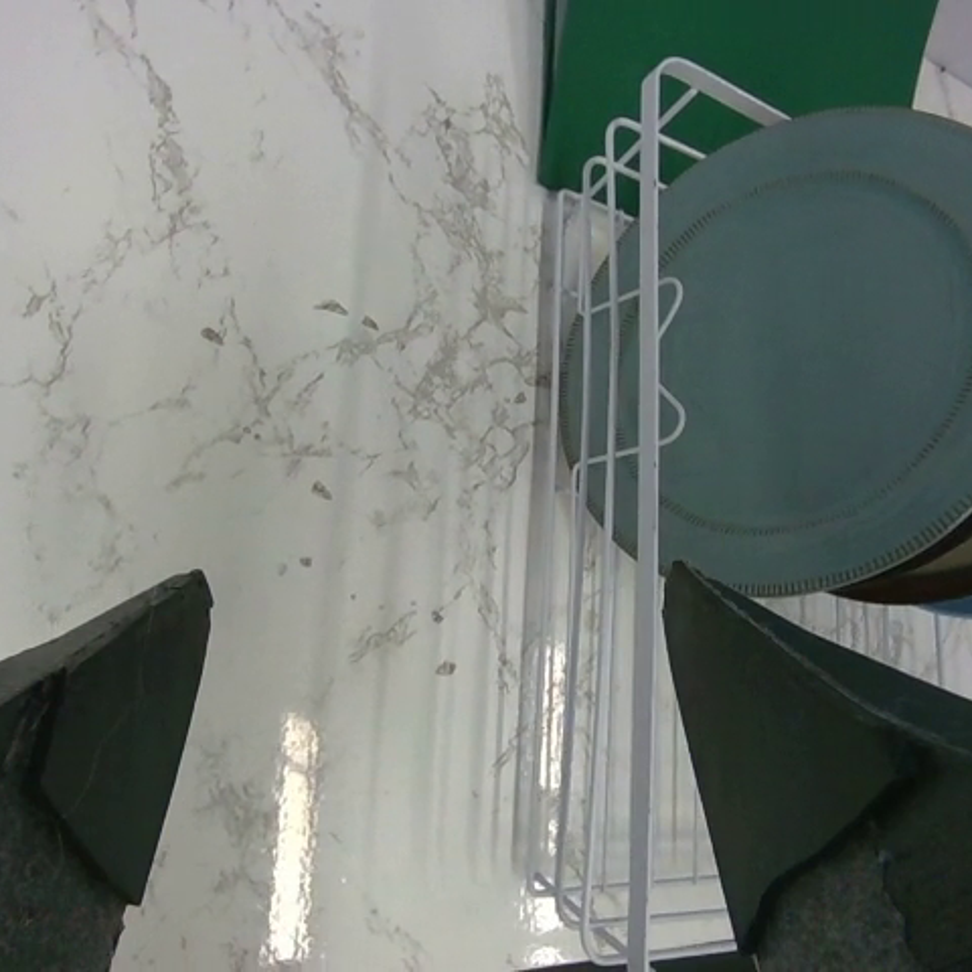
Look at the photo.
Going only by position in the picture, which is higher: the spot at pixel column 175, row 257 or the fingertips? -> In the picture, the spot at pixel column 175, row 257 appears higher than the fingertips.
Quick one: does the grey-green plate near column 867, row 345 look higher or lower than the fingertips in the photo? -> The grey-green plate near column 867, row 345 is higher in the photo.
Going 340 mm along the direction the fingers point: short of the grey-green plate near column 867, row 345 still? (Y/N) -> N.
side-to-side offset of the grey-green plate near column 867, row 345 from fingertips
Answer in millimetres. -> With respect to the gripper tips, the lateral displacement of the grey-green plate near column 867, row 345 is 178 mm right.
